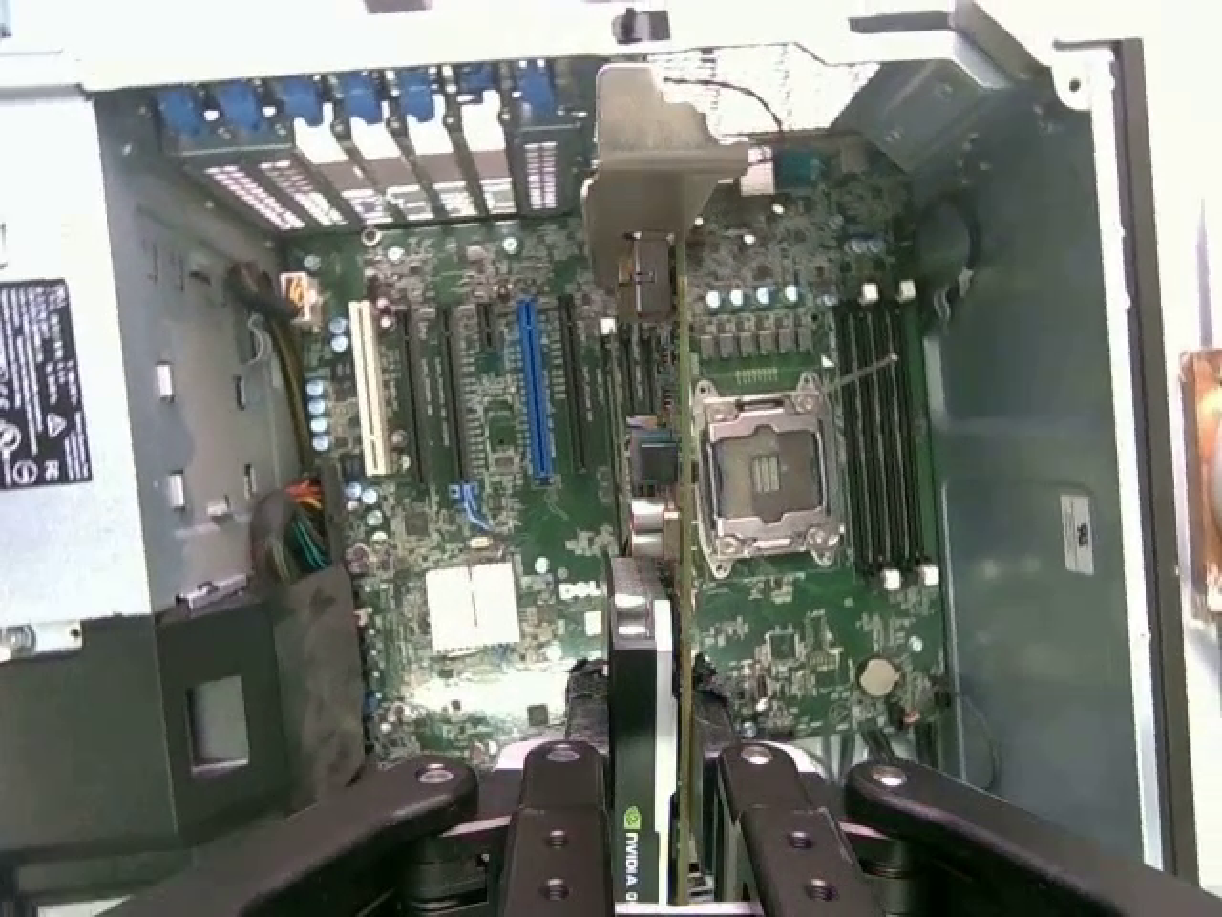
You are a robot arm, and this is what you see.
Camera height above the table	0.24 m
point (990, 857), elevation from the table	0.16 m
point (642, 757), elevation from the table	0.11 m
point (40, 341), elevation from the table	0.00 m
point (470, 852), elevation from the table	0.15 m
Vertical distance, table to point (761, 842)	0.16 m
